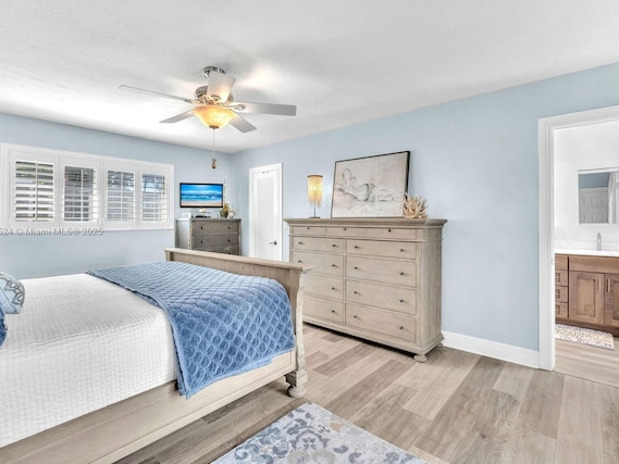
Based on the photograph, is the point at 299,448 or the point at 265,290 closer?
the point at 299,448

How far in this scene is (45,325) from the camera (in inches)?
62.2

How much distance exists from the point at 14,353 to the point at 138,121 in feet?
10.8

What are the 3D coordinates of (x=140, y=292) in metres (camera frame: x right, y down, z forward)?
(-1.11, 0.40, 2.14)

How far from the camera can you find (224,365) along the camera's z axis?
74.6 inches

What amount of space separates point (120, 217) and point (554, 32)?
5089mm

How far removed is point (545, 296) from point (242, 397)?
264 cm

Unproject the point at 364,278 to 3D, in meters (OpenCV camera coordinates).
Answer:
(0.58, 0.49, 3.37)

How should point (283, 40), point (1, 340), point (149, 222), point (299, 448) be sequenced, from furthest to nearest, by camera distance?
point (149, 222) > point (283, 40) > point (299, 448) > point (1, 340)

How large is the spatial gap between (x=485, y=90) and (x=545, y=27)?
1012 millimetres

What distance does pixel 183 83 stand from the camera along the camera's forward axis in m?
2.84

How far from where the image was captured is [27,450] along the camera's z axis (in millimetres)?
1363

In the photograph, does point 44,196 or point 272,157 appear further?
point 272,157

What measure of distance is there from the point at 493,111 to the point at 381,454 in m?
3.00

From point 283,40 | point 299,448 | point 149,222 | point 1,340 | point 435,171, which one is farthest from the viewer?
point 149,222

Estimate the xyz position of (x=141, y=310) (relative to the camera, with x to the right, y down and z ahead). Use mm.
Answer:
(-940, 440, 1826)

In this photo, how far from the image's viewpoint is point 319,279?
12.4 ft

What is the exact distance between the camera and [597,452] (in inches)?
70.3

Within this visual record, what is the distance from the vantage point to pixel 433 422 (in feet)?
6.80

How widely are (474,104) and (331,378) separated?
2880 millimetres

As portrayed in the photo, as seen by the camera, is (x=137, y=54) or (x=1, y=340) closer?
(x=1, y=340)

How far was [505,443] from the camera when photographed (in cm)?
187

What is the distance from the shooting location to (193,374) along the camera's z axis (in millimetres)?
1741
